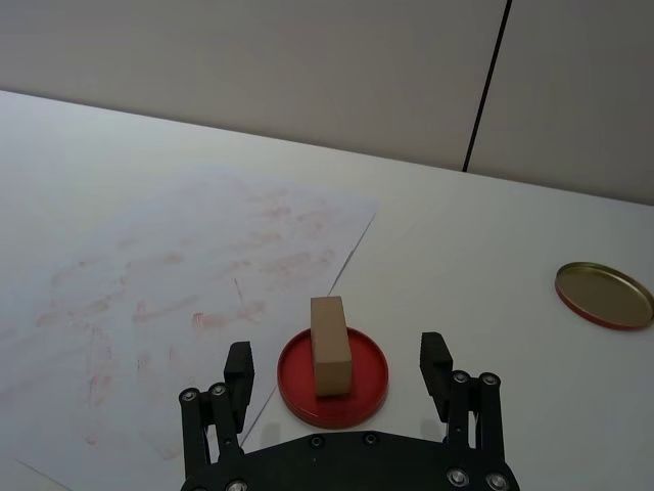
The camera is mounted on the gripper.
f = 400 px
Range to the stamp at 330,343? 209 mm.
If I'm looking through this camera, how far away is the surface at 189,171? 416 mm.
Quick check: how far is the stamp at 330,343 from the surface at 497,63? 315 mm.
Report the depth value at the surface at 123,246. 322 mm.
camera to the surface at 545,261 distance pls 328 mm.
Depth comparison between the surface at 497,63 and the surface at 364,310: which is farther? The surface at 497,63.
